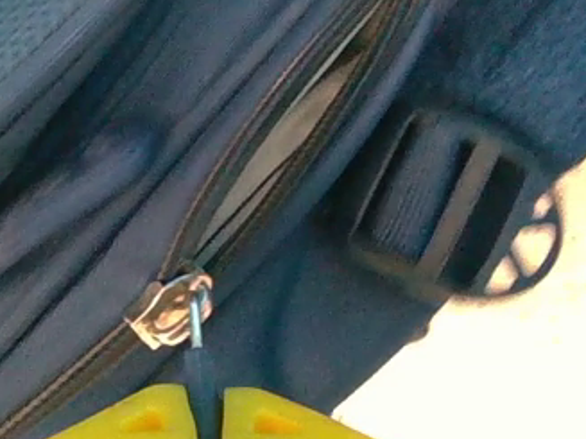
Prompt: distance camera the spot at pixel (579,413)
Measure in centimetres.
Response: About 19.4 cm.

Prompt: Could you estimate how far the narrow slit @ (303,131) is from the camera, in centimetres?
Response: About 14.0 cm.

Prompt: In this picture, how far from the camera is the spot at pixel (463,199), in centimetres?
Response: About 14.8 cm.

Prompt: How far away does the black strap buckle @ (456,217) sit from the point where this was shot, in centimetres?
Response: About 14.8 cm.

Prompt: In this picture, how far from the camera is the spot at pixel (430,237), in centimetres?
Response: About 14.9 cm.

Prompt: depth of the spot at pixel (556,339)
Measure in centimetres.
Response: About 19.5 cm.

